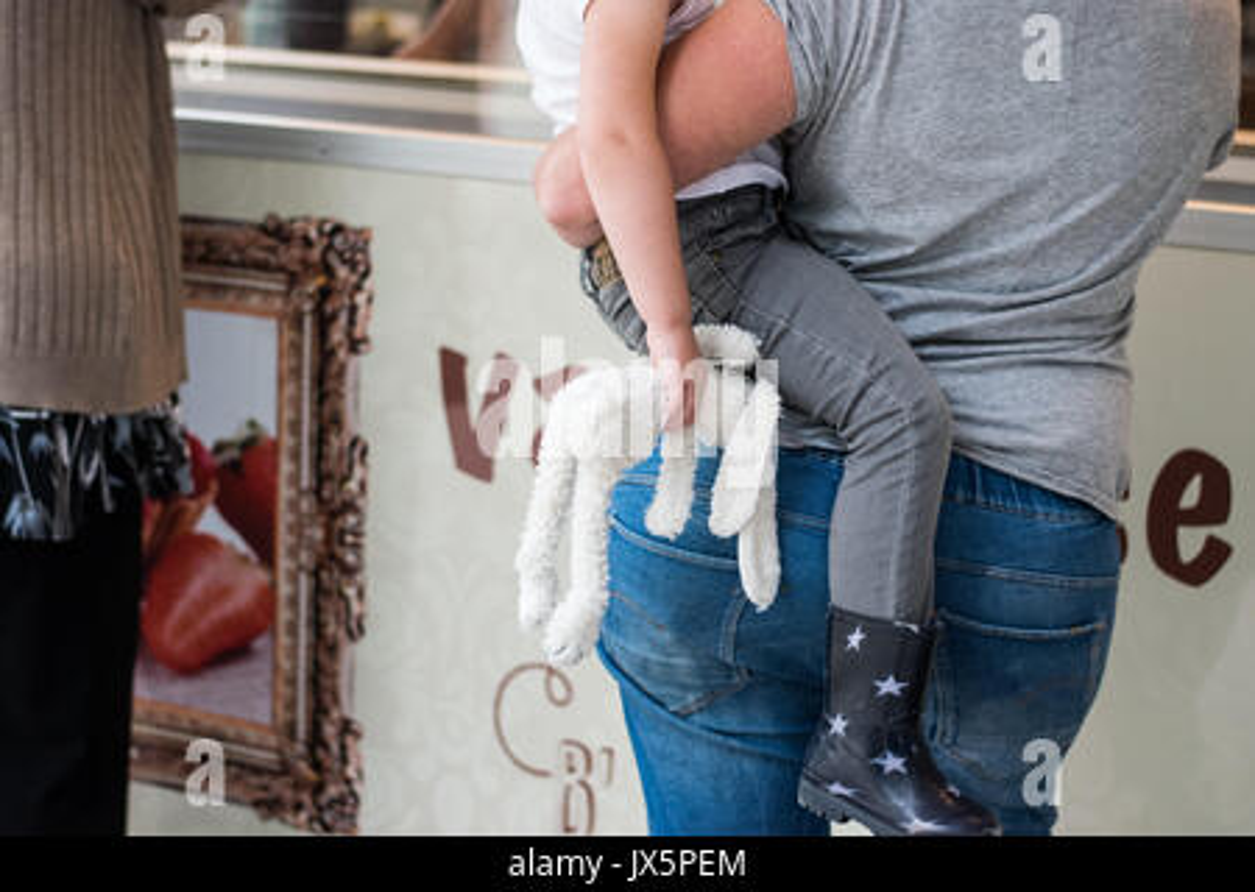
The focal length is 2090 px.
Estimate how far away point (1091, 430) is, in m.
1.675
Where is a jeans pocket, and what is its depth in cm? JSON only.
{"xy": [673, 620], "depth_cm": 177.0}
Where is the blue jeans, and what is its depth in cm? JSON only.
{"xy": [773, 662], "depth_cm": 176.8}
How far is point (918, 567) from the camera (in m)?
1.674
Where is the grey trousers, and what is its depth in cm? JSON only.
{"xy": [821, 383], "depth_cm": 169.4}
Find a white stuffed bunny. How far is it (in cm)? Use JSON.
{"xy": [626, 439], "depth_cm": 169.1}
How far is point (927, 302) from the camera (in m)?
1.677
